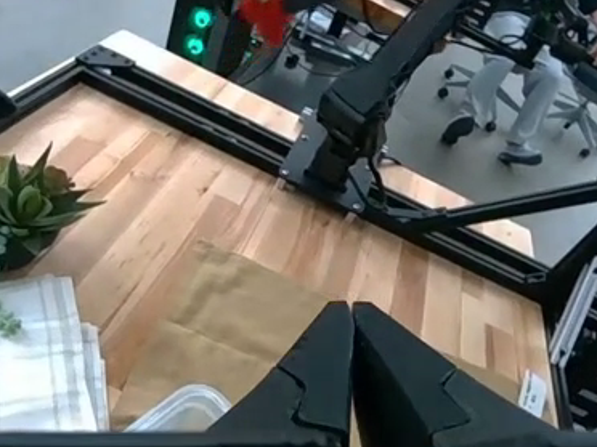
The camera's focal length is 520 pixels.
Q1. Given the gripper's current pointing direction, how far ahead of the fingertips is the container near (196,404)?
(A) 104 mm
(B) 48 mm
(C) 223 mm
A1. (C) 223 mm

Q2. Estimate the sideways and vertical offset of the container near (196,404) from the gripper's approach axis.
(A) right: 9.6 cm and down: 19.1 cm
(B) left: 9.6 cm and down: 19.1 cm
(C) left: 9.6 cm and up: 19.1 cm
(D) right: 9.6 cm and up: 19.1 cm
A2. (B) left: 9.6 cm and down: 19.1 cm

